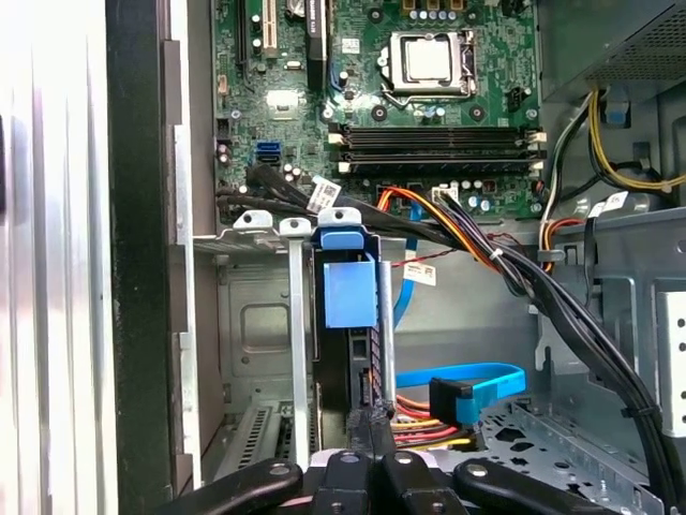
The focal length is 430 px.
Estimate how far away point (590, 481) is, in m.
0.219
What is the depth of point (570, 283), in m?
0.279
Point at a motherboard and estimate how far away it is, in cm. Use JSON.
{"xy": [368, 96], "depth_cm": 31.4}
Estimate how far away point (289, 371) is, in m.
0.318
